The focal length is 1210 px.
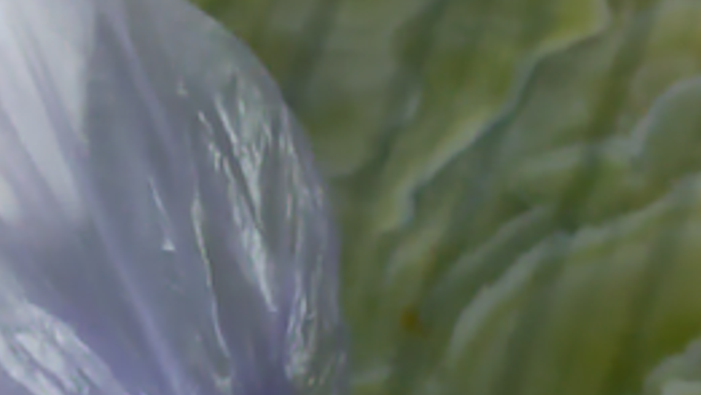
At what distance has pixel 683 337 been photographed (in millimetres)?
500

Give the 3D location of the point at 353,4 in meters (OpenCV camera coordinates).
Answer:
(0.001, -0.076, 0.476)

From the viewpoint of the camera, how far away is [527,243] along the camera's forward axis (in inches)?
19.22

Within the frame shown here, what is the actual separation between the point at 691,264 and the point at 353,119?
0.485 ft

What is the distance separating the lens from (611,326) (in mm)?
494

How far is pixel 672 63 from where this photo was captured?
499 millimetres

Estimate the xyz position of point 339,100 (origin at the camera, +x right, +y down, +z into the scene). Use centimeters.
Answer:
(-0.4, -3.8, 47.5)

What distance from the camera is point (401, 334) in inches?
18.85

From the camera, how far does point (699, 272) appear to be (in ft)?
1.643

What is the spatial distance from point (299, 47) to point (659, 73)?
0.479ft

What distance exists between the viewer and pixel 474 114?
1.589 ft

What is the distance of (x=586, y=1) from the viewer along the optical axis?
1.617ft

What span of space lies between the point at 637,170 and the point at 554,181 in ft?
0.113

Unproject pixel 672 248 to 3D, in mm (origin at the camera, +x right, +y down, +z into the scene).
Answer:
(128, 20, 499)

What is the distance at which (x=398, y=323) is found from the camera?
18.85 inches
